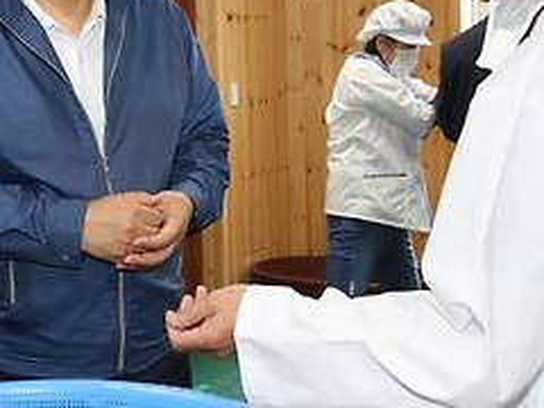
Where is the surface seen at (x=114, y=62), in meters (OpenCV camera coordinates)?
(-0.27, -0.25, 1.69)

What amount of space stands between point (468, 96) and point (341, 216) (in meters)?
1.25

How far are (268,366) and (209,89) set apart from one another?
80 cm

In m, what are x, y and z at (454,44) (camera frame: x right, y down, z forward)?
(0.57, -0.52, 3.28)

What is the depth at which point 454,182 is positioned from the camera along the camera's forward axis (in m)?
1.13

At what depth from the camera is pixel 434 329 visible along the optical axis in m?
1.13

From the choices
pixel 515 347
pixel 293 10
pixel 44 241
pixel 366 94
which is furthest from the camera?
pixel 293 10

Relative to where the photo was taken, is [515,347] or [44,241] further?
[44,241]

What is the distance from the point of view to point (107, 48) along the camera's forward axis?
1699 mm

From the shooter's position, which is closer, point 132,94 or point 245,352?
point 245,352

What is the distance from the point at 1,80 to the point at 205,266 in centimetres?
405

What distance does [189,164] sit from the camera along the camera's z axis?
182 centimetres

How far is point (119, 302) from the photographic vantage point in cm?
164

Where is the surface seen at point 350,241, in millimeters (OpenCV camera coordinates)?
(324, 158, 4373)

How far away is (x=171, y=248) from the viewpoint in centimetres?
160

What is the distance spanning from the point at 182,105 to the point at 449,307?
80cm

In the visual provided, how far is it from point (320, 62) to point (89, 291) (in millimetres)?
4824

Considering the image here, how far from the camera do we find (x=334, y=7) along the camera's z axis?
6216mm

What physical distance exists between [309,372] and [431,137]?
4.81m

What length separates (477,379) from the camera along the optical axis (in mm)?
1081

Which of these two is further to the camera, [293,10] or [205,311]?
[293,10]

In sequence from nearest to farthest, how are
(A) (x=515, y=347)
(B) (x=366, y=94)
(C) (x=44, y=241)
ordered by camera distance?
(A) (x=515, y=347)
(C) (x=44, y=241)
(B) (x=366, y=94)

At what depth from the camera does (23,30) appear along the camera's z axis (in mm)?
1611
